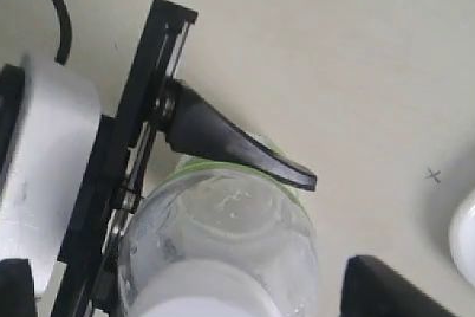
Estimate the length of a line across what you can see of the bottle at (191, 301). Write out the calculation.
True size ≈ 6.1 cm
Endpoints: (121, 300), (314, 303)
Size in pixels = √((314 - 121)² + (303 - 300)²) = 193 px
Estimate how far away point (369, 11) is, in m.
0.350
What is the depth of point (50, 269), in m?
0.175
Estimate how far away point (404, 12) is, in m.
0.345
